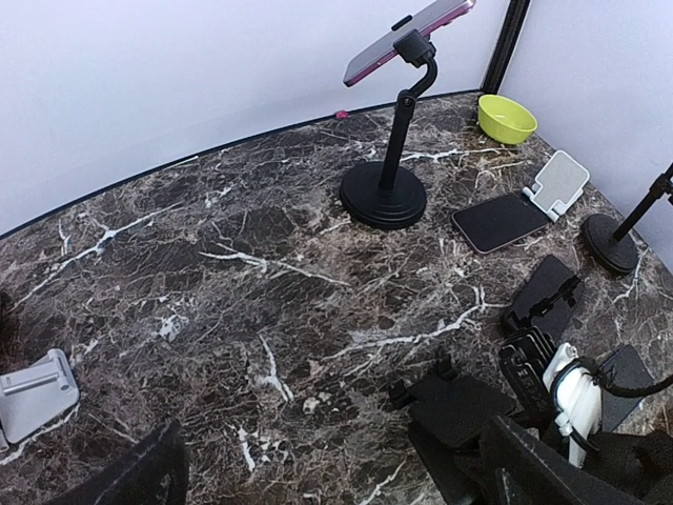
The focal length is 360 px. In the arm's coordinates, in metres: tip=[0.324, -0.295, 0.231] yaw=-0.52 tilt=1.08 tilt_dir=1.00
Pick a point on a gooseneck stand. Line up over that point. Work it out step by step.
Gooseneck stand: pixel (382, 195)
Where the gripper would land: (310, 476)
Offset right in the picture ≈ 0.080 m
Offset up in the picture ≈ 0.311 m
Picture right, in the arm's axes = (cos(yaw), sin(yaw)) = (cos(-0.52), sin(-0.52)) = (0.868, -0.497)
Picture up, in the arm's axes = (-sin(yaw), cos(yaw)) = (0.497, 0.868)
Move = offset right × picture right + offset up × picture up = 0.080 × (0.868, -0.497) + 0.311 × (0.497, 0.868) = (0.224, 0.230) m
New position = tip + move = (0.324, -0.295) + (0.224, 0.230) = (0.548, -0.065) m
Length of the move = √(0.224² + 0.230²) = 0.321 m
Lined up before moving (within 0.02 m)? 0.321 ≥ 0.02, so no
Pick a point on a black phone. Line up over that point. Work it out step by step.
Black phone: pixel (494, 223)
Where the gripper would land: (310, 476)
Offset right in the picture ≈ 0.233 m
Offset up in the picture ≈ 0.285 m
Picture right, in the arm's axes = (cos(yaw), sin(yaw)) = (cos(-0.52), sin(-0.52)) = (0.868, -0.497)
Picture up, in the arm's axes = (-sin(yaw), cos(yaw)) = (0.497, 0.868)
Move = offset right × picture right + offset up × picture up = 0.233 × (0.868, -0.497) + 0.285 × (0.497, 0.868) = (0.344, 0.132) m
New position = tip + move = (0.324, -0.295) + (0.344, 0.132) = (0.668, -0.163) m
Length of the move = √(0.344² + 0.132²) = 0.368 m
Lined up before moving (within 0.02 m)? 0.368 ≥ 0.02, so no
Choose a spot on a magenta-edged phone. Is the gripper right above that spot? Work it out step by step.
Magenta-edged phone: pixel (419, 21)
Where the gripper would land: (310, 476)
Offset right in the picture ≈ 0.081 m
Offset up in the picture ≈ 0.326 m
Picture right, in the arm's axes = (cos(yaw), sin(yaw)) = (cos(-0.52), sin(-0.52)) = (0.868, -0.497)
Picture up, in the arm's axes = (-sin(yaw), cos(yaw)) = (0.497, 0.868)
Move = offset right × picture right + offset up × picture up = 0.081 × (0.868, -0.497) + 0.326 × (0.497, 0.868) = (0.232, 0.243) m
New position = tip + move = (0.324, -0.295) + (0.232, 0.243) = (0.556, -0.052) m
Length of the move = √(0.232² + 0.243²) = 0.336 m
Lined up (within 0.02 m)? 0.336 ≥ 0.02, so no
